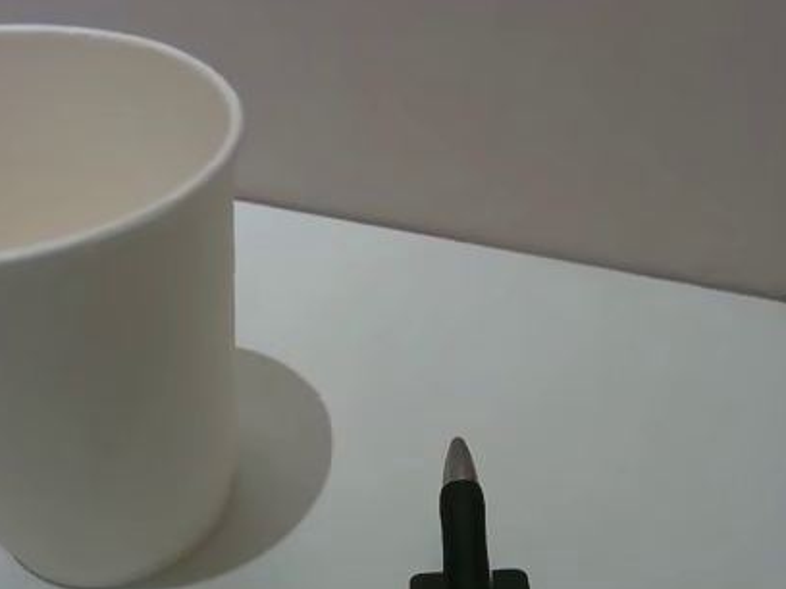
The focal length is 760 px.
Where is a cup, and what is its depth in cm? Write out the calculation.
Location: (37, 172)
Endpoints: (40, 27), (40, 574)
Size in pixels = 574 - 27 = 547 px
Real size ≈ 13.6 cm
Depth = focal length * real size / size in pixels = 760 * 13.6 / 547 = 18.9 cm
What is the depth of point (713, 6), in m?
0.249
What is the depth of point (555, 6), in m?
0.259
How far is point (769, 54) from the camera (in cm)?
25.6
